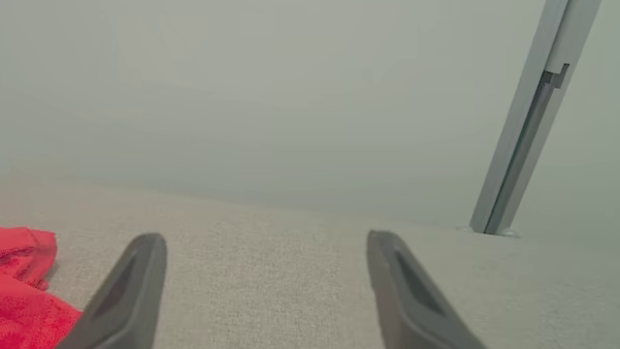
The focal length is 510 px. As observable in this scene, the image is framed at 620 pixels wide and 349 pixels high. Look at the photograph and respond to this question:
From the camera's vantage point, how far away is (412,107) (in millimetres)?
726

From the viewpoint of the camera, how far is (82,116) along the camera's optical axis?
0.70 meters

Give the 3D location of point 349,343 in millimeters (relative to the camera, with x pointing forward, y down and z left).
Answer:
(304, 100, -22)

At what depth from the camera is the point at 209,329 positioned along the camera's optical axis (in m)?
0.29

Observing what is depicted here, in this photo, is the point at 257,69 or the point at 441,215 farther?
the point at 441,215

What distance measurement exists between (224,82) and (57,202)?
1.067ft

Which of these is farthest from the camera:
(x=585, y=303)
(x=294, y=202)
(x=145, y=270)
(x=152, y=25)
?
(x=294, y=202)

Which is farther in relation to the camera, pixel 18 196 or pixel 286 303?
pixel 18 196

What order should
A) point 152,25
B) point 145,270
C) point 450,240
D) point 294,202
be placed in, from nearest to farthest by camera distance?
point 145,270 → point 450,240 → point 152,25 → point 294,202

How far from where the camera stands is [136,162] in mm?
730

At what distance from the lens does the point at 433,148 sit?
29.68 inches

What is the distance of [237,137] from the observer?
2.383 feet

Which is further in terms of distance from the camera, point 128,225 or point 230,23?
point 230,23

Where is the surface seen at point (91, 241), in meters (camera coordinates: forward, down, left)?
(0.368, 0.050, 0.162)

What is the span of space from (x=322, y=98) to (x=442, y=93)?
6.51 inches

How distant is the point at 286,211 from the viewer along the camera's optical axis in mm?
468

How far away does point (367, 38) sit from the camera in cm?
68.3

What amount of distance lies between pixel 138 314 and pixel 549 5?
2.406ft

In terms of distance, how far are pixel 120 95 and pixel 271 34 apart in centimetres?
22.5

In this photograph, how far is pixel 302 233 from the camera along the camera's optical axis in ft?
1.41

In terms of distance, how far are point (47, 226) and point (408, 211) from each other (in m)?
0.54

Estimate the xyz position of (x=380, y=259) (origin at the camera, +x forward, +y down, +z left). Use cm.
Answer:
(9.6, 1.6, -1.3)

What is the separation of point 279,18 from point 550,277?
440 mm
